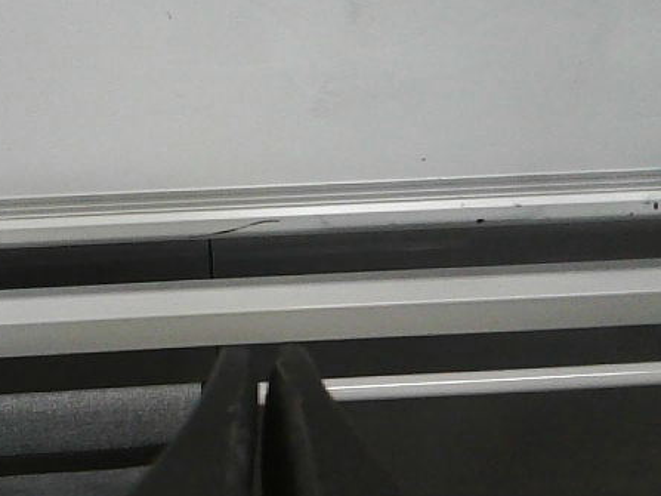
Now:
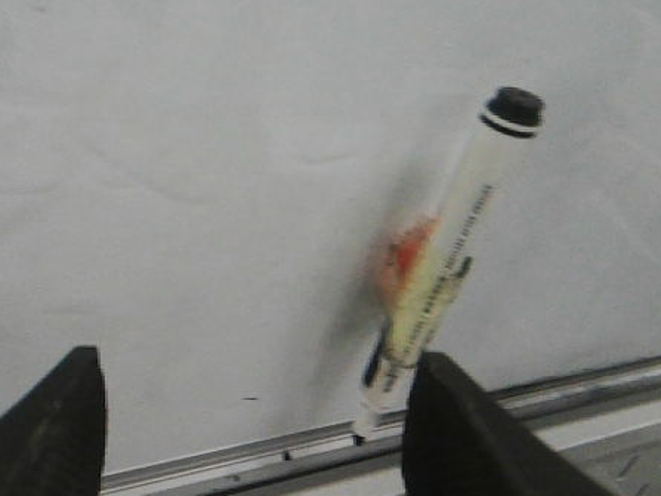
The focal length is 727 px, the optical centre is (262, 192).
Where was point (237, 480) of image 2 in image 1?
[656, 208]
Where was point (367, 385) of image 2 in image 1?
out of view
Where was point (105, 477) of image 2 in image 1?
[522, 180]
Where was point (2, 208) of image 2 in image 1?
out of view
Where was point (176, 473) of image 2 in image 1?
[592, 189]
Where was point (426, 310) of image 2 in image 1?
out of view
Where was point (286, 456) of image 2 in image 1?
out of view
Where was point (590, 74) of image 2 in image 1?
out of view
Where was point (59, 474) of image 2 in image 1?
on the gripper
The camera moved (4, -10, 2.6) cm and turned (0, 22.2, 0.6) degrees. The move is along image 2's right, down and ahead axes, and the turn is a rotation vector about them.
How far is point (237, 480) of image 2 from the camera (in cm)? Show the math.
In image 1: (656, 208)
Lens distortion: small
Corrected for the turn = (656, 208) rotated by (0, -22.2, -0.6) degrees = (342, 204)
Shift in y = 204 - 480 = -276 px
Pixels from centre = 204 - 192 = 12 px
Depth = (focal length × move down - pixels from centre × move ahead) / shift = (727 × (-10) - 12 × 2.6) / (-276) = (-7270 - 31.2) / (-276) = -7301.2 / (-276) = 26.5 cm
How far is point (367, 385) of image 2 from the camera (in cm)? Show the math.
In image 1: out of view, so can't triangulate
Depth ≈ 23.4 cm
